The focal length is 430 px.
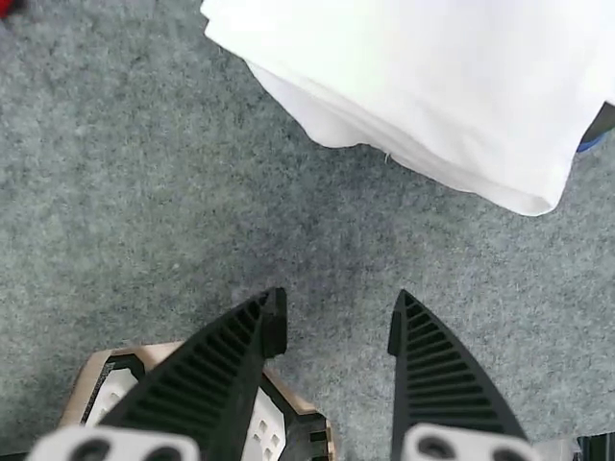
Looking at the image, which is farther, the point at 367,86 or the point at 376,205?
the point at 376,205

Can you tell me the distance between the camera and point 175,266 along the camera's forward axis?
222 millimetres

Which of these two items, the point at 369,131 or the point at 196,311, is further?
the point at 196,311

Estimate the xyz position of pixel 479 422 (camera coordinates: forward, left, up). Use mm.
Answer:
(80, -30, -35)

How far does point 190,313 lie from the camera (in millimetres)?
228

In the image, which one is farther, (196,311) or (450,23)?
(196,311)

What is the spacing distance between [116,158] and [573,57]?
0.194m

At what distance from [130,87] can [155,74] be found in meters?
0.013

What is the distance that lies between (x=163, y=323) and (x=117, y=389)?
37 millimetres

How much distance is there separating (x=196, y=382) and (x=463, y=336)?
0.644 feet

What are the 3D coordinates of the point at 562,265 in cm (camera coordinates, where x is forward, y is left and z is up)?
(24.6, -13.9, -2.0)

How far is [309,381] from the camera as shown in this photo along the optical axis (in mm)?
245

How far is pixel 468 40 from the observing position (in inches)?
5.84

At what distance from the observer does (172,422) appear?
0.261ft

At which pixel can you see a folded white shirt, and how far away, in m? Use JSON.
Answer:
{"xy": [413, 77], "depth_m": 0.147}

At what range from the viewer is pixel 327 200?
22.3 centimetres

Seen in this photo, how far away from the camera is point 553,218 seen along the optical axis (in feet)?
0.786

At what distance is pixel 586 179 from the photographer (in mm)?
237
